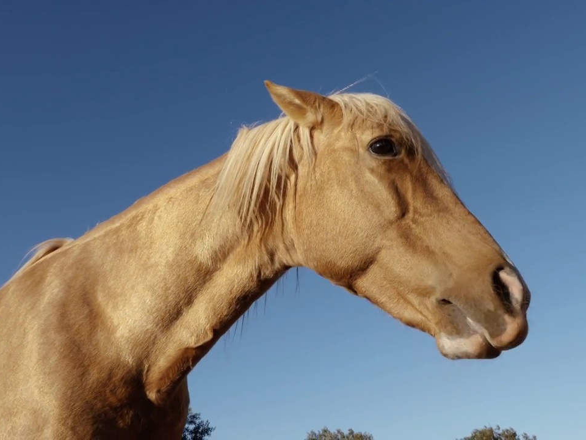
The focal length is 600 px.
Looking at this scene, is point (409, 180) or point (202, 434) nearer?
point (409, 180)

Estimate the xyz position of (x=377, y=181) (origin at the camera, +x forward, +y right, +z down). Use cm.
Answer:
(343, 48, -22)

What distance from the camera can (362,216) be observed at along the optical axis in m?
3.38

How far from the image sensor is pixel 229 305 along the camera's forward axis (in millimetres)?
3444

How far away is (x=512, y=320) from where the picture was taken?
2853mm

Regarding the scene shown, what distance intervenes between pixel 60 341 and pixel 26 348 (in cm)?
21

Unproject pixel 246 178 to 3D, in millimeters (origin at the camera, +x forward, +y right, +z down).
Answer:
(3628, -285, -255)

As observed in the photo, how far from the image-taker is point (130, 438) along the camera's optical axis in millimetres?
3147

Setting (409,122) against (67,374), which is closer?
(67,374)

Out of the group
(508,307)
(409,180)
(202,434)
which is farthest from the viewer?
(202,434)

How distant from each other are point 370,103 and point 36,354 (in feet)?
8.02

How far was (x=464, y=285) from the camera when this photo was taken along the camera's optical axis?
119 inches

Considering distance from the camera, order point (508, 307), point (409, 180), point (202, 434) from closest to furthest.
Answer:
point (508, 307)
point (409, 180)
point (202, 434)

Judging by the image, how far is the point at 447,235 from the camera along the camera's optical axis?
127 inches

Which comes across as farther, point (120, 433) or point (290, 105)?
point (290, 105)

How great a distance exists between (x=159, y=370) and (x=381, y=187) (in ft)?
5.28

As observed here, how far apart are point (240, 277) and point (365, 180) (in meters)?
0.92

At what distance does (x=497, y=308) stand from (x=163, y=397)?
1.83m

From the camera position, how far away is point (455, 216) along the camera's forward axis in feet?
10.9

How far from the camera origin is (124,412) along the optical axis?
3.16m

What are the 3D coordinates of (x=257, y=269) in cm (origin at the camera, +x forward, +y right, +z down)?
(353, -21, 29)

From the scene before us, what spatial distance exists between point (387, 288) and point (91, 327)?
5.50ft

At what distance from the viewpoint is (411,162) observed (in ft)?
11.6
